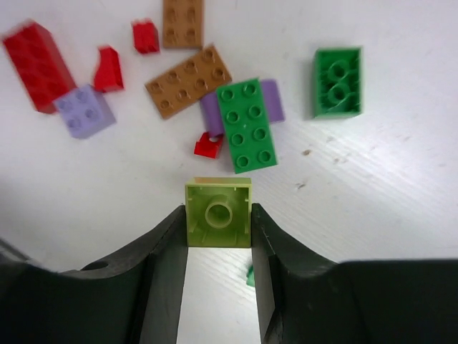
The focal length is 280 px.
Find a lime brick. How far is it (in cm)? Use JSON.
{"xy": [218, 202], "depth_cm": 12.5}
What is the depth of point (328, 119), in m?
0.22
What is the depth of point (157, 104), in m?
0.22
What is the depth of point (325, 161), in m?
0.23
